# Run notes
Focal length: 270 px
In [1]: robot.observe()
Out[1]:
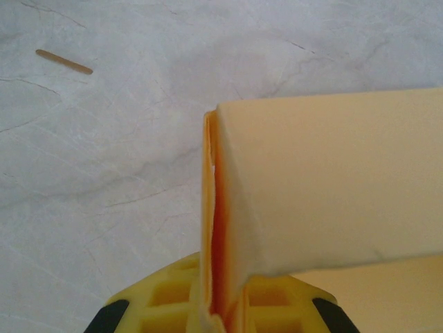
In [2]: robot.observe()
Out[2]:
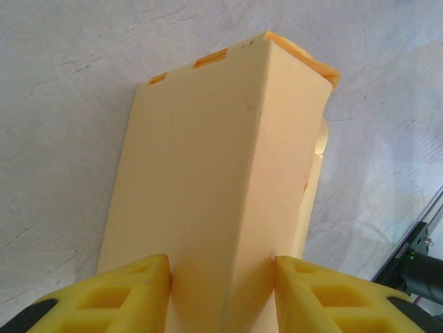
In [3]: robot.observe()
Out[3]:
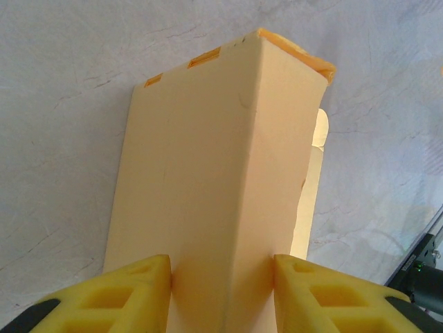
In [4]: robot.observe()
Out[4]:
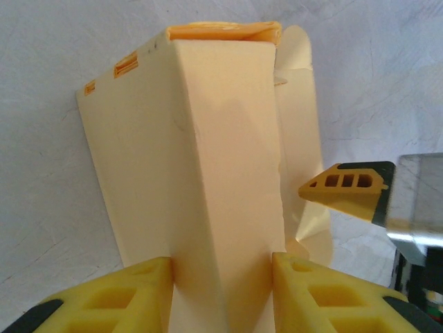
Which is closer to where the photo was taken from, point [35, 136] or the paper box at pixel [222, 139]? The paper box at pixel [222, 139].
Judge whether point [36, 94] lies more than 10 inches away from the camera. No.
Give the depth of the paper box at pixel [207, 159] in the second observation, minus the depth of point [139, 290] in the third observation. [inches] 0.9 inches.
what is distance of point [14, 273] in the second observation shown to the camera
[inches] 5.1 inches.
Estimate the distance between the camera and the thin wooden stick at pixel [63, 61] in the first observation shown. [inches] 6.8 inches.
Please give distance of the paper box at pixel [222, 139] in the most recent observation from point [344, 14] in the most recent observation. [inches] 11.0 inches.
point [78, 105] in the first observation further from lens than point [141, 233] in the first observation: Yes.
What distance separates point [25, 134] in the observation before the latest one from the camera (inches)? 5.0 inches.
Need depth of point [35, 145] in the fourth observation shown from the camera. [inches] 5.1 inches.
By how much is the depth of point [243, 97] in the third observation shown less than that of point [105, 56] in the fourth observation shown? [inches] 2.7 inches.
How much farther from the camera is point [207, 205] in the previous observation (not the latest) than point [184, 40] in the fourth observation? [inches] 0.8 inches.
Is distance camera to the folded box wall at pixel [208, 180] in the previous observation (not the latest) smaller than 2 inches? No.
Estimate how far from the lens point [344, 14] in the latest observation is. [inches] 10.7 inches.
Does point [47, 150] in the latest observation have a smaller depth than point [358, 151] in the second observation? Yes.
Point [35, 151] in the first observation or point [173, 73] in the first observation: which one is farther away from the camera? Point [173, 73] in the first observation.
